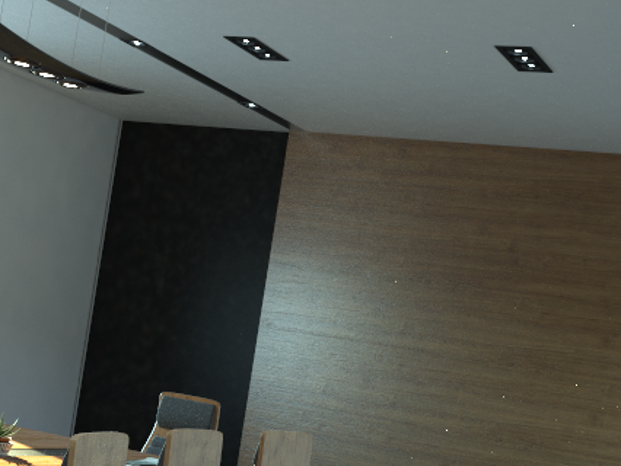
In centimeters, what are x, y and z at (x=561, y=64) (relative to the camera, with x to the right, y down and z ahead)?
(173, -115, 915)

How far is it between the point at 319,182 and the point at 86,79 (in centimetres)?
736

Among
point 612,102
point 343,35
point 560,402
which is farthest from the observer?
point 560,402

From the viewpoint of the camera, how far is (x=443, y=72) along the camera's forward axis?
9.87m

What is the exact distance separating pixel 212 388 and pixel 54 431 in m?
1.84

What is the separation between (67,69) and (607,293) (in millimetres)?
7327

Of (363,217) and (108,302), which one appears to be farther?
(108,302)

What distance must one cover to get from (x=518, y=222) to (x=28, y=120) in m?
4.89

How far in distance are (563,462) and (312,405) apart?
2536 mm

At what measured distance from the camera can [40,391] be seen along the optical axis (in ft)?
44.0

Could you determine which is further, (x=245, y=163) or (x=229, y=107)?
(x=245, y=163)

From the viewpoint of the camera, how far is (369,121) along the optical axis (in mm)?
12272

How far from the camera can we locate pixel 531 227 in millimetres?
12250

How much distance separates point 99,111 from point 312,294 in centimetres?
315

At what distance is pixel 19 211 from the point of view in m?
12.8

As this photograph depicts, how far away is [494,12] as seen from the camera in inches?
320

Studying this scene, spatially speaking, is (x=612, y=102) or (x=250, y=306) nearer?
(x=612, y=102)

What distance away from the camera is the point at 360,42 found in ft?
30.7

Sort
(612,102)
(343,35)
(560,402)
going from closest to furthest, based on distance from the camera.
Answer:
(343,35) → (612,102) → (560,402)

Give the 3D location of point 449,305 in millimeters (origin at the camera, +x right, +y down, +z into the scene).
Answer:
(1329, 696, 12441)

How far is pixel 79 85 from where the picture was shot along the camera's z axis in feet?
19.6

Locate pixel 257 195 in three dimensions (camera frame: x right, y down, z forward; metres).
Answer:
(-0.56, -0.38, 13.55)

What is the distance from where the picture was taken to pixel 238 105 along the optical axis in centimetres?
1244
